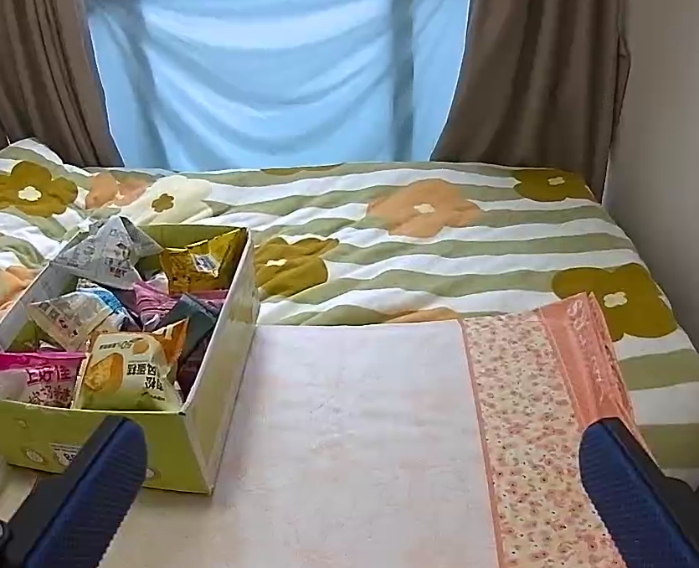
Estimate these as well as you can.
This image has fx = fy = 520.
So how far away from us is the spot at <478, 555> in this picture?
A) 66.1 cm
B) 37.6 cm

B)

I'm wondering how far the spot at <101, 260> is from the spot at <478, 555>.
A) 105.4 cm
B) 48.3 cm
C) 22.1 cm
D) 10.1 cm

B)

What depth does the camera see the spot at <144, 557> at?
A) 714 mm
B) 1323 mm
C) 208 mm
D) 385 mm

D)

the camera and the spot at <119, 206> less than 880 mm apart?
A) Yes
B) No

B)

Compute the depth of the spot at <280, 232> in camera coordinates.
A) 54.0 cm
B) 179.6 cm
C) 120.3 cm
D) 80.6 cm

C)

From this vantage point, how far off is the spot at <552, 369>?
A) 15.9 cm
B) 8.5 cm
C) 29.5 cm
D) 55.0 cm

D)

